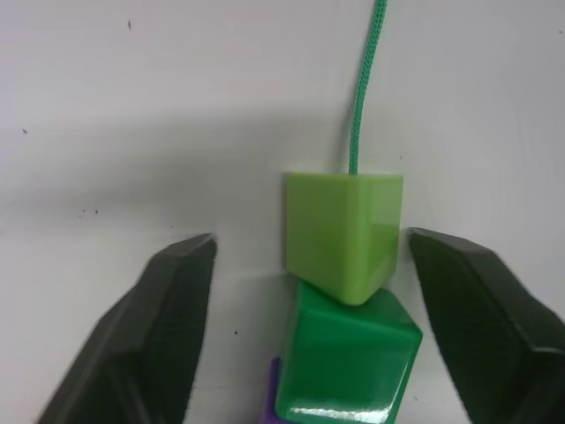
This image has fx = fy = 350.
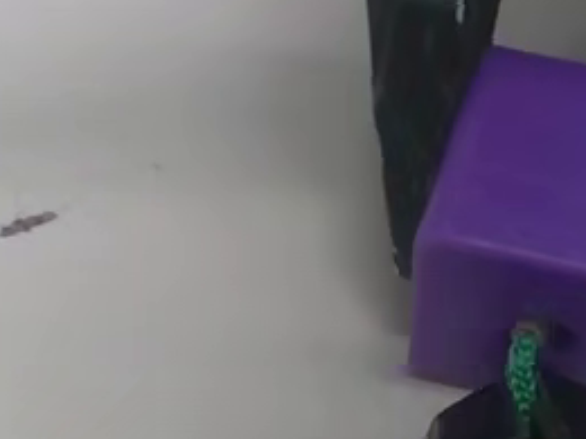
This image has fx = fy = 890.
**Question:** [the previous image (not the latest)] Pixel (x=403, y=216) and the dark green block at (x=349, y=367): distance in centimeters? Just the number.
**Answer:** 4.7

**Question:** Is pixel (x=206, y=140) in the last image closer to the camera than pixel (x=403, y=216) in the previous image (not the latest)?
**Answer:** No.

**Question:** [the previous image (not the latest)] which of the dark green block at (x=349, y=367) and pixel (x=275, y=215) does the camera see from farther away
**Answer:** pixel (x=275, y=215)

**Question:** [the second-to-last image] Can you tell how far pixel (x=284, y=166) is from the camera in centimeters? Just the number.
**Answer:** 10.6

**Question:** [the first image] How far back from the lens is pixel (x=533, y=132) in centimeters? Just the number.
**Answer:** 10.3

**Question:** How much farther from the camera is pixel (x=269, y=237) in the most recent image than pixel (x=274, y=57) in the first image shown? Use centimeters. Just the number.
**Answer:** 2.1

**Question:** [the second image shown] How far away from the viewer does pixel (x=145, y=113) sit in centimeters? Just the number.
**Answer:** 13.9

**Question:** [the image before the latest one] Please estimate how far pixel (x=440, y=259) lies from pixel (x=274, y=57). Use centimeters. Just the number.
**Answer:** 7.2

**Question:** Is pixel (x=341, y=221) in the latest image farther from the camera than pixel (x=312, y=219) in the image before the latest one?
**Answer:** Yes.

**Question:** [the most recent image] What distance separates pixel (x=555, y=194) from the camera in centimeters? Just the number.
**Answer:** 9.1

